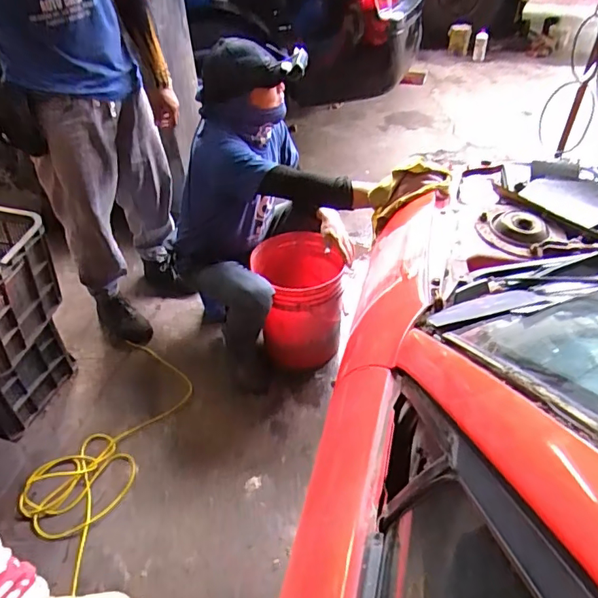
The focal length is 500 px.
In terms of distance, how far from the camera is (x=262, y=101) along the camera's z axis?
135.7 cm

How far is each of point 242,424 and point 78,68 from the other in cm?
118.9

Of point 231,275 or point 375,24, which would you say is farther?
point 375,24

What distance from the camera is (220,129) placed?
1.426 metres

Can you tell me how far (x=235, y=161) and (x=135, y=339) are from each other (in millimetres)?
875

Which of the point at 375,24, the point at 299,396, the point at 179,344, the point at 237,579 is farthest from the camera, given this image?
the point at 375,24

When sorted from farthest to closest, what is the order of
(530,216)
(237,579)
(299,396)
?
(299,396) → (237,579) → (530,216)

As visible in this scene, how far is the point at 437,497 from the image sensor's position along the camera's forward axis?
0.711 metres

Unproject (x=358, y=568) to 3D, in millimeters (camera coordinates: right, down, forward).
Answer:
(53, 239, 445)

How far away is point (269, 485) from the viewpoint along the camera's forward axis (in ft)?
4.721

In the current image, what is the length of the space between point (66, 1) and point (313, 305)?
3.550ft

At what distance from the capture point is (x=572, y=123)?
7.007ft

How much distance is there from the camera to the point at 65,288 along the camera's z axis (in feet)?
7.334

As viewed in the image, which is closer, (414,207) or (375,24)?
(414,207)

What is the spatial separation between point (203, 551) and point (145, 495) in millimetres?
268

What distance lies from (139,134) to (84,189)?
0.249 m

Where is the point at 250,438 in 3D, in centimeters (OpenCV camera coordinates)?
(-15.4, 44.2, 158.6)

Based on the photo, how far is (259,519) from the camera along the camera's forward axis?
53.52 inches

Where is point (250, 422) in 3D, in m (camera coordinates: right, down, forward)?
(-0.158, 0.404, 1.644)

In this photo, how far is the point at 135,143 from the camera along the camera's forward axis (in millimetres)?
1623

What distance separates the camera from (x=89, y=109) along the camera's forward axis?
1.444m

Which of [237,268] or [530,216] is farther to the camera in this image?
[237,268]

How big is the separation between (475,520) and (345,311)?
1179 mm
